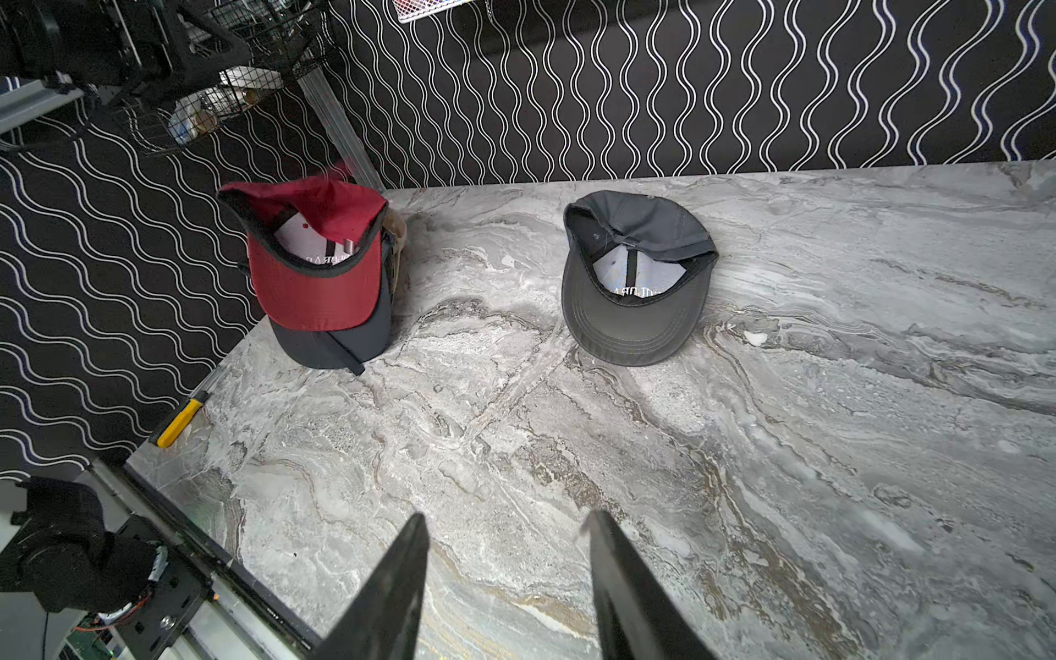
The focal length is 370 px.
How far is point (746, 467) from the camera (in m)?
0.325
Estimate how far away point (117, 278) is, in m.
0.594
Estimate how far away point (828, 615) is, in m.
0.255
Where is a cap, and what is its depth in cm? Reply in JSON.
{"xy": [643, 253], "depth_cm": 50.5}
